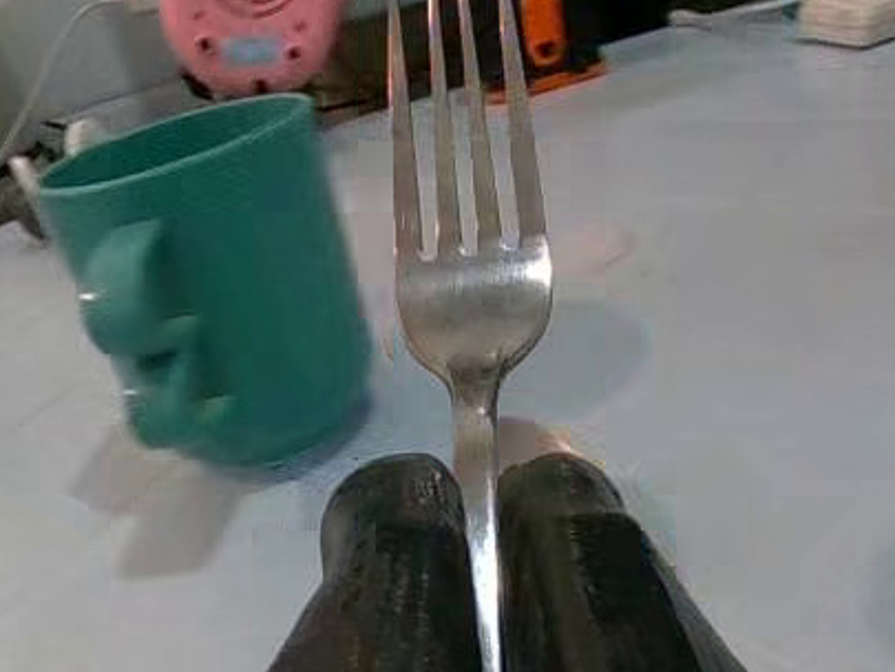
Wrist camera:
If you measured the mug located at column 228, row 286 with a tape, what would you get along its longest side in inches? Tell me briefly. Best guess, 4 inches.
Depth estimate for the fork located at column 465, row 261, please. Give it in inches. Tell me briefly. I'd estimate 5 inches.
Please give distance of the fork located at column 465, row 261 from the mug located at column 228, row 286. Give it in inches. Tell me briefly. Looks like 4 inches.
